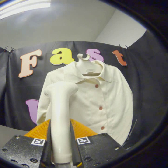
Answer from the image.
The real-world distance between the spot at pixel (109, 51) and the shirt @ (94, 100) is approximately 36.7 inches.
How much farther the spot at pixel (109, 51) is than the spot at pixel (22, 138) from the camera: 34.8 inches.
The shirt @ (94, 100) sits 10.8 inches from the camera.
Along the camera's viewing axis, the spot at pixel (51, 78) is 11.2 inches out.
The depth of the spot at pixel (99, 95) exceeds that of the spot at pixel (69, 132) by 7.6 inches.
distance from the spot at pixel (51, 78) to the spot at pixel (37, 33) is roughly 82.2 inches
